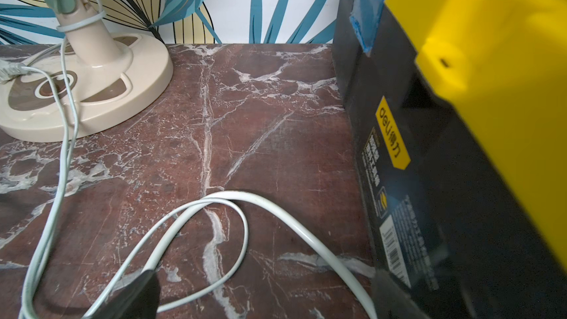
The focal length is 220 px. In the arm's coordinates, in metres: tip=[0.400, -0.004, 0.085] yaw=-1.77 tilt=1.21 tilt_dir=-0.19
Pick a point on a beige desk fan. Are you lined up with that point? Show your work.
Beige desk fan: pixel (120, 65)
Spot straight below the gripper: (268, 315)
Offset right in the picture ≈ -0.194 m
Offset up in the picture ≈ 0.249 m
Picture right, in the arm's axes = (cos(yaw), sin(yaw)) = (cos(-1.77), sin(-1.77)) = (-0.198, -0.980)
Picture up, in the arm's axes = (-sin(yaw), cos(yaw)) = (0.980, -0.198)
Move = offset right · picture right + offset up · picture up = -0.194 · (-0.198, -0.980) + 0.249 · (0.980, -0.198) = (0.282, 0.141) m
New position = tip + move = (0.400, -0.004) + (0.282, 0.141) = (0.682, 0.137) m
Length of the move = √(0.282² + 0.141²) = 0.315 m
Lined up (within 0.02 m)? 0.315 ≥ 0.02, so no
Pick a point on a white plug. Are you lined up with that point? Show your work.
White plug: pixel (3, 70)
Spot straight below the gripper: (268, 315)
Offset right in the picture ≈ -0.335 m
Offset up in the picture ≈ 0.232 m
Picture right, in the arm's axes = (cos(yaw), sin(yaw)) = (cos(-1.77), sin(-1.77)) = (-0.198, -0.980)
Picture up, in the arm's axes = (-sin(yaw), cos(yaw)) = (0.980, -0.198)
Move = offset right · picture right + offset up · picture up = -0.335 · (-0.198, -0.980) + 0.232 · (0.980, -0.198) = (0.294, 0.282) m
New position = tip + move = (0.400, -0.004) + (0.294, 0.282) = (0.694, 0.278) m
Length of the move = √(0.294² + 0.282²) = 0.407 m
Lined up (within 0.02 m)? 0.407 ≥ 0.02, so no
